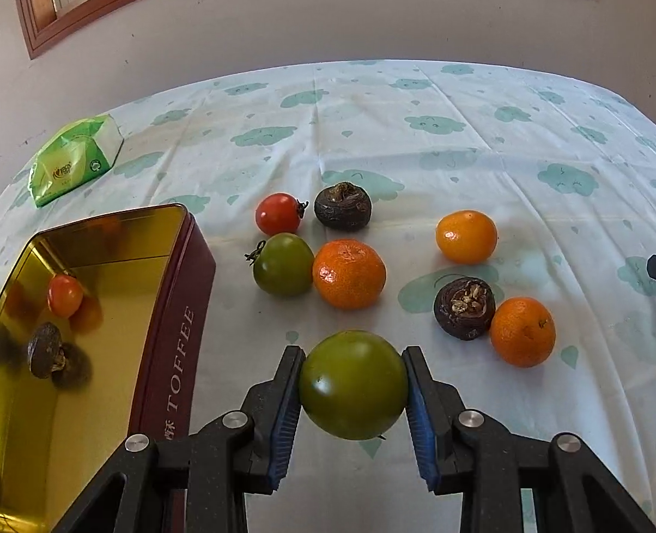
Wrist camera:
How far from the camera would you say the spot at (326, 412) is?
94 millimetres
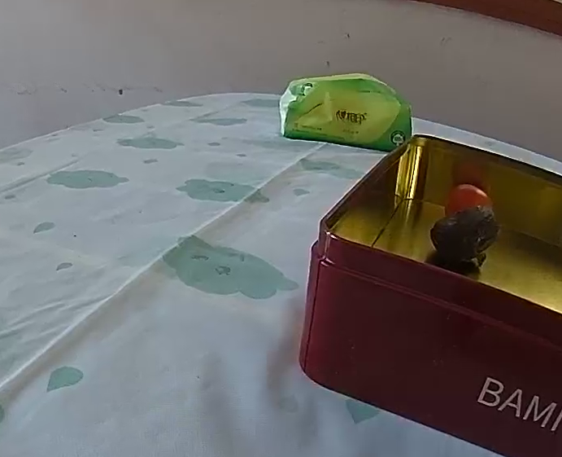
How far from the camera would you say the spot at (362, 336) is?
150 millimetres
